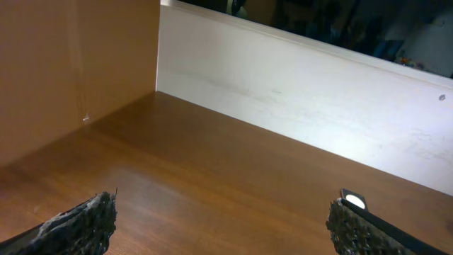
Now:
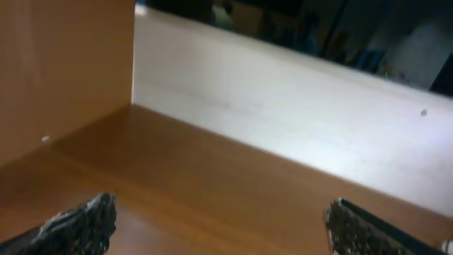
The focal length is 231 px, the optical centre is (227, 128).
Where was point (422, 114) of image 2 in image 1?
[439, 100]
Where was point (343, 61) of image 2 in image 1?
[360, 50]
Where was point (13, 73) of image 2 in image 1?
[62, 59]
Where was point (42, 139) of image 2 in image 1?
[83, 120]
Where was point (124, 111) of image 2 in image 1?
[149, 97]
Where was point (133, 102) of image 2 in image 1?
[157, 89]
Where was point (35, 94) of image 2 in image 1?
[77, 78]
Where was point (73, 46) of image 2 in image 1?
[109, 35]
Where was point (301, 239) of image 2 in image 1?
[318, 213]
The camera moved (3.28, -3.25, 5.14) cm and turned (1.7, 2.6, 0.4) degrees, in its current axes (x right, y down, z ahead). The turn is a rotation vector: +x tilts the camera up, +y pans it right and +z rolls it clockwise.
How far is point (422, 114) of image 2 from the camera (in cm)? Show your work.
Same point in image 1: (439, 100)
Lens distortion: small
Corrected for the turn = (439, 100) rotated by (-1.7, -2.6, -0.4) degrees = (420, 107)
Parallax in y = 107 - 114 = -7 px, too small to triangulate
Depth ~ 75.4 cm
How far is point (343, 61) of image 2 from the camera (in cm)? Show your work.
Same point in image 1: (360, 50)
Lens distortion: small
Corrected for the turn = (360, 50) rotated by (-1.7, -2.6, -0.4) degrees = (345, 58)
Parallax in y = 58 - 61 = -3 px, too small to triangulate
Depth ~ 79.1 cm
